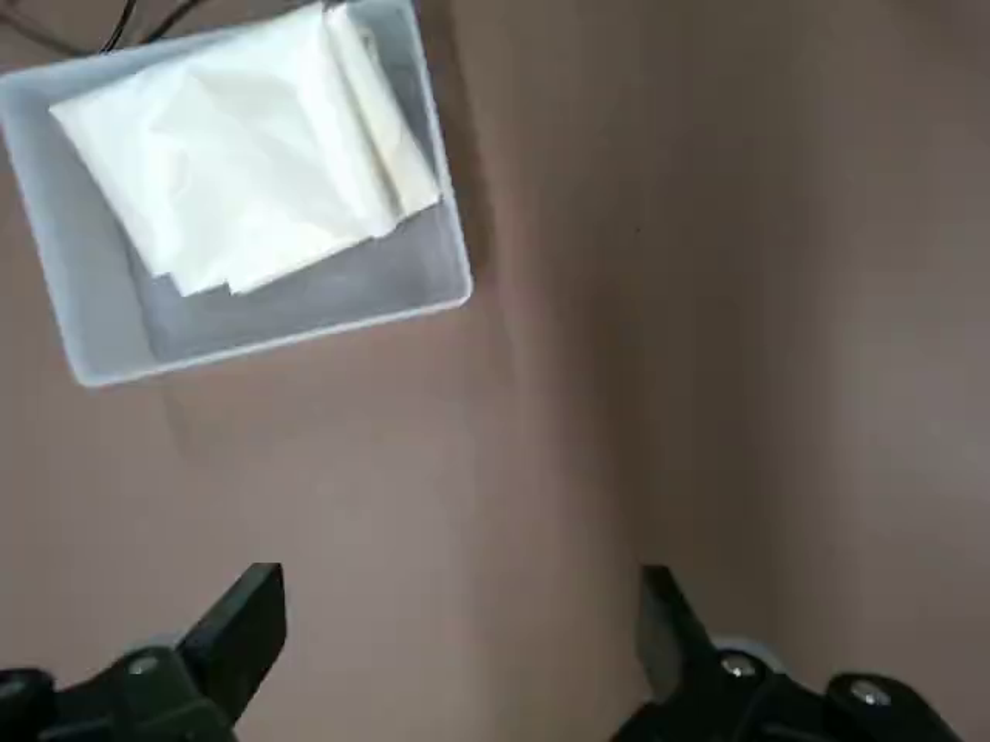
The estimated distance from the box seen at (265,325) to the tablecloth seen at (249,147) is 16.4 cm.
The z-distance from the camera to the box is 57.2 cm.
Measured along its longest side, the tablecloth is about 25.5 cm.
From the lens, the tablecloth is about 48.3 cm away.
